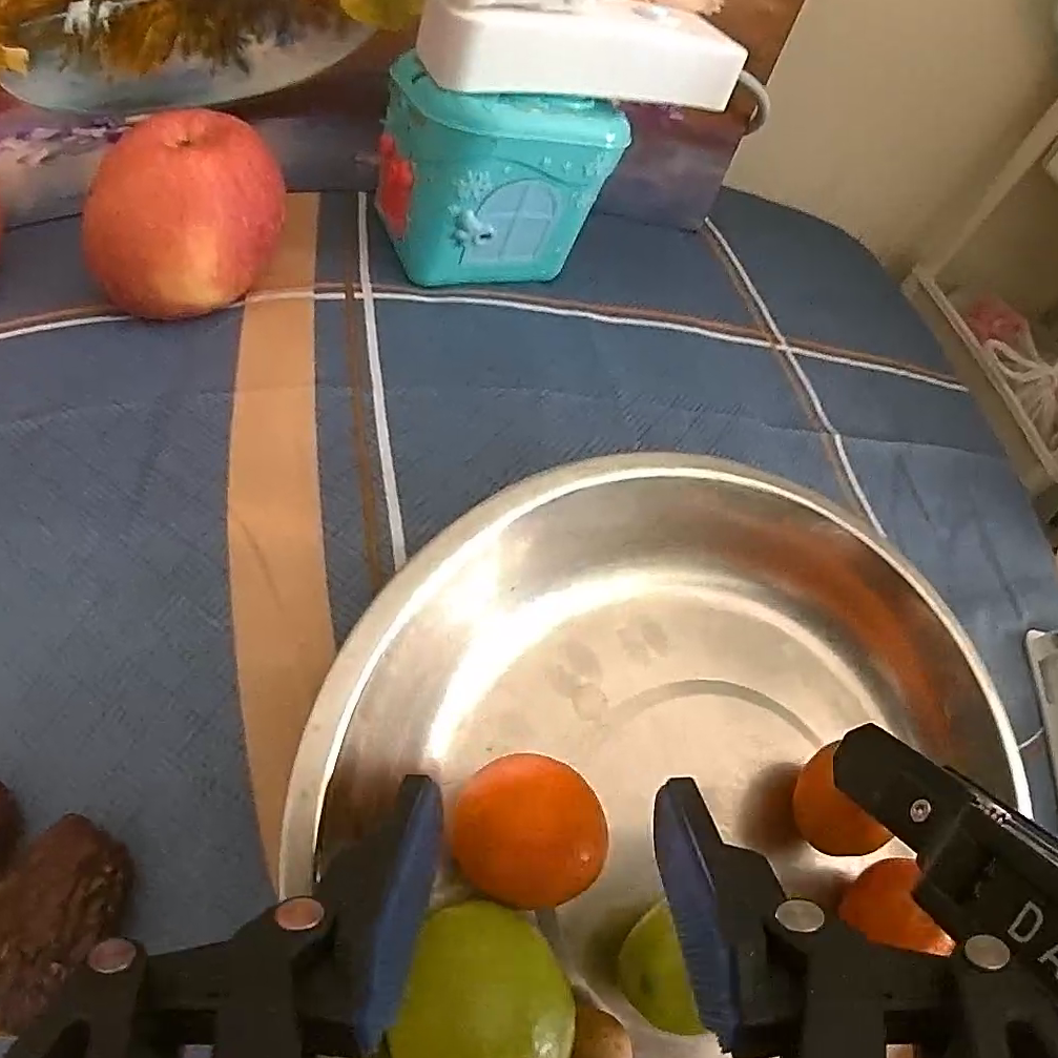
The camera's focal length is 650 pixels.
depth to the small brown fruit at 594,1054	121 mm
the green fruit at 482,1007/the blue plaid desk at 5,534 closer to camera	The green fruit
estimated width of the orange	35 mm
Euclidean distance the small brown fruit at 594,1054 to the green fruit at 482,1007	37 mm
